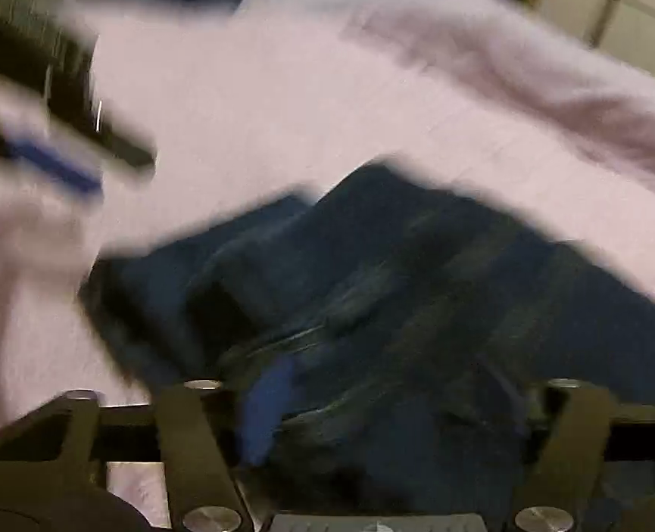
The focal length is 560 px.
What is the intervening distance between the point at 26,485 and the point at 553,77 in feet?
2.56

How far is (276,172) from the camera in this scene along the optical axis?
42.0 centimetres

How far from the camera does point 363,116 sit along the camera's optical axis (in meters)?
0.60

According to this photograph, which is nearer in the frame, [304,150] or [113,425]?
[113,425]

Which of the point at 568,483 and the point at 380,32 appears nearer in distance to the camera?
the point at 568,483

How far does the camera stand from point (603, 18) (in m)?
1.82

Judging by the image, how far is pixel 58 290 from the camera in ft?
0.84

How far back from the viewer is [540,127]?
69.5 centimetres

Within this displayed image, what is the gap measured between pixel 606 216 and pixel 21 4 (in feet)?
1.91

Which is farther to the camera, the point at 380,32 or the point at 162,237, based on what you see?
the point at 380,32

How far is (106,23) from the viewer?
54.4cm

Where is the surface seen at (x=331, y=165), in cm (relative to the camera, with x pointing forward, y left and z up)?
(46.6, -0.3, 8.5)

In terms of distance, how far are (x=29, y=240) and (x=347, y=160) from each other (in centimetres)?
28.9

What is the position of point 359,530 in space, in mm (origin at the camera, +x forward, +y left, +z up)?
(58, -3, -30)

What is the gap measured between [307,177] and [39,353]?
25.9 centimetres

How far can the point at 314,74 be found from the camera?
2.134 feet

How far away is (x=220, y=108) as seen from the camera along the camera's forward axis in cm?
48.3
